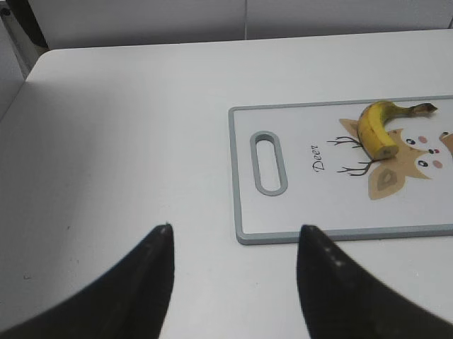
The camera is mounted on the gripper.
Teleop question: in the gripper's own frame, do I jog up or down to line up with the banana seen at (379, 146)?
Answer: down
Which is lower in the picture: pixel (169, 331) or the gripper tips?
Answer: pixel (169, 331)
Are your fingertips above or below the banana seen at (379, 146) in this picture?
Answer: below
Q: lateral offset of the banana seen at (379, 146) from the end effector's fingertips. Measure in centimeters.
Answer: right 18.2
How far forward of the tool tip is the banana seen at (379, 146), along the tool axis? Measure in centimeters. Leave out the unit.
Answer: 30.7
